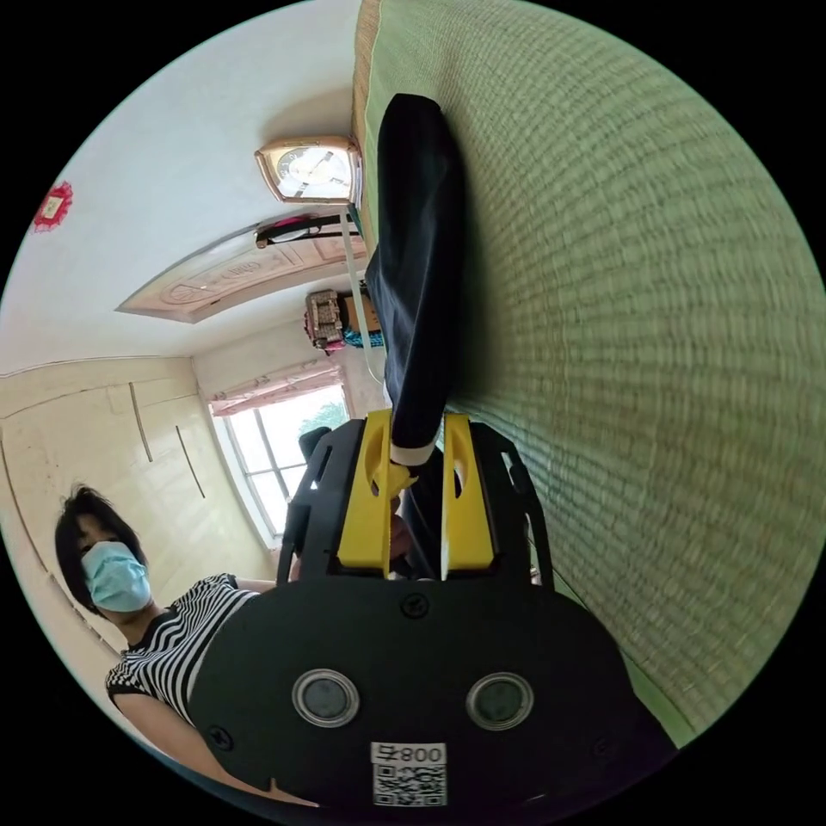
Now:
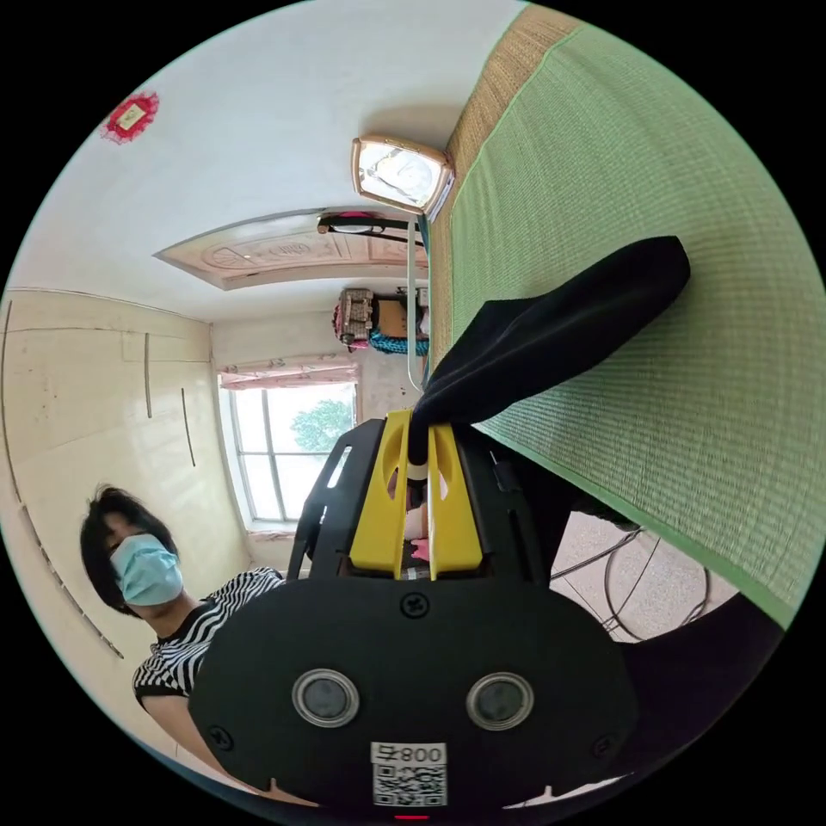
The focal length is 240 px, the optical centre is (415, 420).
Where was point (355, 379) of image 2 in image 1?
[341, 381]
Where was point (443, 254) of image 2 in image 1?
[371, 237]
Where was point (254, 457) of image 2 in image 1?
[261, 476]
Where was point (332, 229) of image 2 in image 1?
[271, 241]
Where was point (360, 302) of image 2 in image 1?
[325, 304]
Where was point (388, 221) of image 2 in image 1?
[323, 219]
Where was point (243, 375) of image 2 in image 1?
[232, 400]
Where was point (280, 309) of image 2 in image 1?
[252, 327]
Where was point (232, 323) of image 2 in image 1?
[211, 351]
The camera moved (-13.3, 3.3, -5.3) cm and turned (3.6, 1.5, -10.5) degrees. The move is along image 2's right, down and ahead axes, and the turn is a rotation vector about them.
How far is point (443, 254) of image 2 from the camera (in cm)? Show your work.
Match in image 1: (371, 237)
Lens distortion: too large to triangulate
Estimated depth ≈ 64.4 cm
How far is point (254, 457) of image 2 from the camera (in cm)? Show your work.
Match in image 1: (261, 476)
Lens distortion: too large to triangulate
Estimated depth ≈ 282.7 cm
